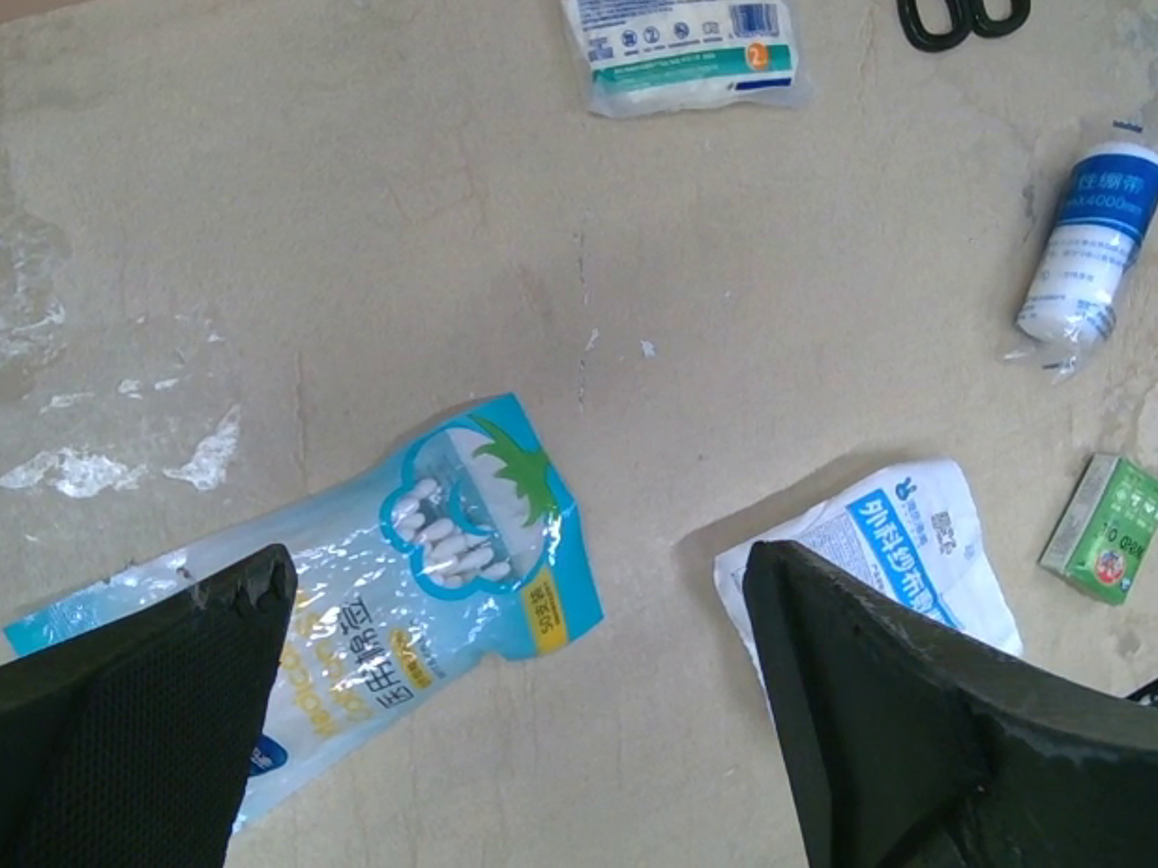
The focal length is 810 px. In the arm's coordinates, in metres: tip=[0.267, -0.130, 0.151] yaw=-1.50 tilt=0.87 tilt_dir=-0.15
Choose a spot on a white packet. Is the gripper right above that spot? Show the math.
White packet: pixel (684, 34)
Spot straight below the gripper: (458, 504)
Offset right in the picture: about 0.079 m
Offset up in the picture: about 0.164 m
Picture right, in the arm's axes = (cos(yaw), sin(yaw)) = (cos(-1.50), sin(-1.50)) = (0.071, -0.997)
Picture up, in the arm's axes = (-sin(yaw), cos(yaw)) = (0.997, 0.071)
Move = offset right * picture right + offset up * picture up = 0.079 * (0.071, -0.997) + 0.164 * (0.997, 0.071) = (0.169, -0.067) m
Target = tip + move = (0.267, -0.130) + (0.169, -0.067) = (0.436, -0.197) m
Length of the move = sqrt(0.169^2 + (-0.067)^2) = 0.182 m
Lined up (within 0.02 m)? 0.182 >= 0.02, so no
